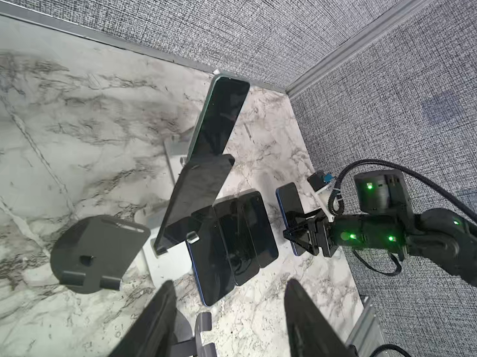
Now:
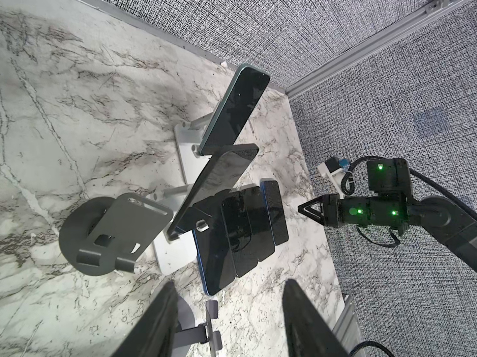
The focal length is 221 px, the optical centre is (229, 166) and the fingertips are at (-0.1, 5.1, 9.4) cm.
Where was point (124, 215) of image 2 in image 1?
[101, 237]
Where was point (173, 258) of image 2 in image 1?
[165, 271]
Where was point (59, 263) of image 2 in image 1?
[51, 284]
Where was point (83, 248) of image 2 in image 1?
[67, 270]
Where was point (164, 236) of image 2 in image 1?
[152, 251]
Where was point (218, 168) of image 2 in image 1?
[190, 183]
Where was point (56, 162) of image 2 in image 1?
[45, 187]
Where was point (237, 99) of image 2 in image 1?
[217, 109]
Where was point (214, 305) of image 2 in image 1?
[208, 317]
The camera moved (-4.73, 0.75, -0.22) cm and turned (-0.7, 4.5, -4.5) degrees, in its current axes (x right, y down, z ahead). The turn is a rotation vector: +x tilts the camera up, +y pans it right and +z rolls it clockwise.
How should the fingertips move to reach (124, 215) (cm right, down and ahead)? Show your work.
In image 1: (101, 237)
Lens distortion: small
Corrected for the turn = (101, 237) rotated by (0.7, -4.5, 4.5) degrees = (72, 226)
Disparity in x = 72 - 124 = -52 px
Pixels from centre = 72 - 229 = -157 px
Depth = (focal length · move right - pixels from centre · move ahead) / disparity = (221 · (-4.73) - (-157) · (-0.22)) / (-52) = (-1045.33 - 34.54) / (-52) = -1079.87 / (-52) = 20.8 cm
Right of the camera ≈ -9.9 cm
Down from the camera ≈ 4.3 cm
From the fingertips = (right, down, depth) - fingertips = (-9.9, 4.3, 20.8) - (-0.1, 5.1, 9.4) = (-9.8, -0.8, 11.4) cm
If I closed now, would that point be between the fingertips? no
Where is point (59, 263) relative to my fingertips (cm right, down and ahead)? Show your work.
In image 1: (51, 284)
Lens distortion: small
Corrected for the turn = (51, 284) rotated by (0.7, -4.5, 4.5) degrees = (12, 273)
Disparity in x = 12 - 59 = -47 px
Pixels from centre = 12 - 229 = -217 px
Depth = (focal length · move right - pixels from centre · move ahead) / disparity = (221 · (-4.73) - (-217) · (-0.22)) / (-47) = (-1045.33 - 47.74) / (-47) = -1093.07 / (-47) = 23.3 cm
Right of the camera ≈ -17.9 cm
Down from the camera ≈ 9.6 cm
From the fingertips = (right, down, depth) - fingertips = (-17.9, 9.6, 23.3) - (-0.1, 5.1, 9.4) = (-17.8, 4.5, 13.9) cm
If I closed now, would that point be between the fingertips? no
